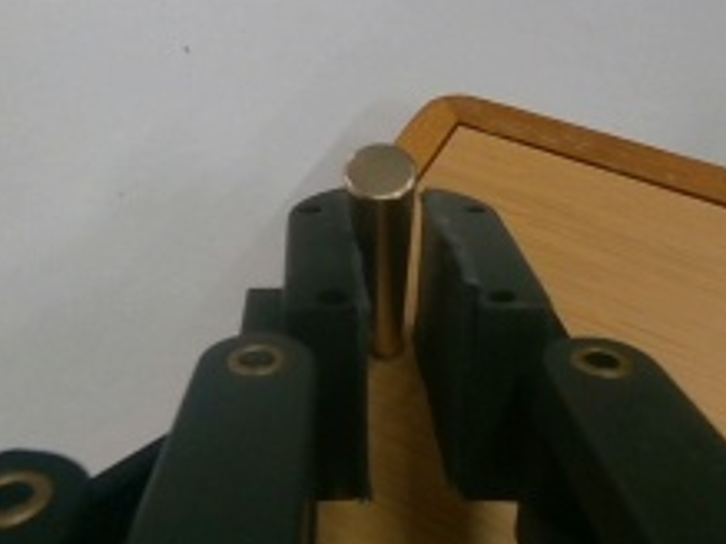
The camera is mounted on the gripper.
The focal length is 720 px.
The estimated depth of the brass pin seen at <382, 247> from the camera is 0.094 m.
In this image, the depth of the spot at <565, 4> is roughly 0.204 m.
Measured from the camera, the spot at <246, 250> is 0.139 m away.
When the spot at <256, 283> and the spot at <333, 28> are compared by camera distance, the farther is the spot at <333, 28>.
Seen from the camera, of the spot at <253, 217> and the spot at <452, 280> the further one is the spot at <253, 217>.
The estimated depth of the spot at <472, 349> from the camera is 0.077 m.
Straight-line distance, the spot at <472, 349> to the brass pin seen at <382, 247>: 0.022 m.
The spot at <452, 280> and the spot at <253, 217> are 0.068 m apart.
